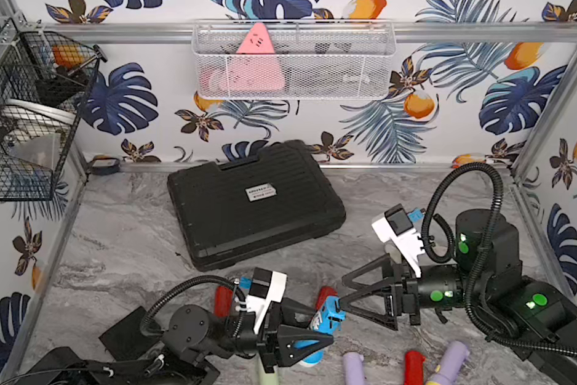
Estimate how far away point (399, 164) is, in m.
1.290
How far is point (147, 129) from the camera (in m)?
1.198
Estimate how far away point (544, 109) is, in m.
1.122
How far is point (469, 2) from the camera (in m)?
0.921
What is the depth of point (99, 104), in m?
1.129
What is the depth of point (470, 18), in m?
0.952
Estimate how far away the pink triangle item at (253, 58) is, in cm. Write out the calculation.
Real size ~ 13.1 cm
Endpoints: (253, 23), (253, 92)
Apparent size = 92 - 23 = 69 px
Focal length ~ 460 px
Depth = focal length * real size / apparent size = 460 * 13.1 / 69 = 87.3 cm
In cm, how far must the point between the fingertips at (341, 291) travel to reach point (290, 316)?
9.2
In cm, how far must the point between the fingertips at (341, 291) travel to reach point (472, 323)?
17.4
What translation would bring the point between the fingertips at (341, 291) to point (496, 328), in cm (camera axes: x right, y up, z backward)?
16.4, -2.5, 11.5
